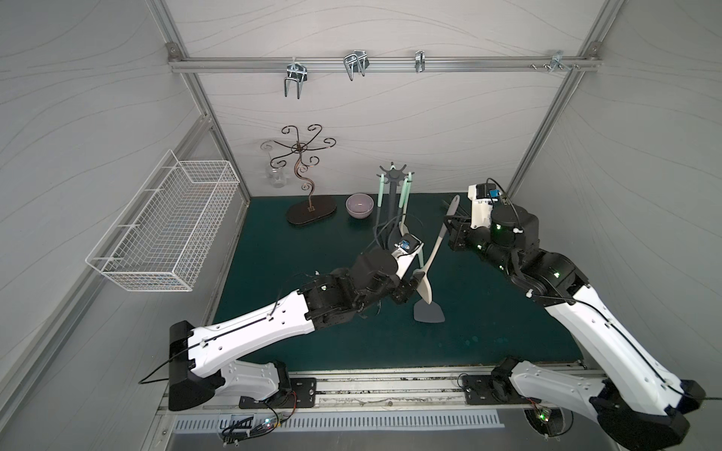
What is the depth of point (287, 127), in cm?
99.6
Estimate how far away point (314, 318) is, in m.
0.435
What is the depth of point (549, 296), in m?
0.434
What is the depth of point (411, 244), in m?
0.537
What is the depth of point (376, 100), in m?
0.918
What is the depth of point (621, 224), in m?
0.729
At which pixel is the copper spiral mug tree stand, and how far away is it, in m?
(308, 213), 1.148 m
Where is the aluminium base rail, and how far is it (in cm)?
(358, 389), 76.1 cm
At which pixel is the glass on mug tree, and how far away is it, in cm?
(275, 173), 101.4 cm
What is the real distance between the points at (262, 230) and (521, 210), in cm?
92.9
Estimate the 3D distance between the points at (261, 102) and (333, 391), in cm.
92.6
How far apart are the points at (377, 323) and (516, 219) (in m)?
0.580
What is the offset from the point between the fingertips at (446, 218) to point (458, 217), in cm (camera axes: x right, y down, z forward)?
0.7, 0.0, -7.0
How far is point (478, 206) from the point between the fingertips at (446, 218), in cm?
11.0
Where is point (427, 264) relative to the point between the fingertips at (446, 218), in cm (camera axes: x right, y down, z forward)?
-3.3, 12.1, 5.6
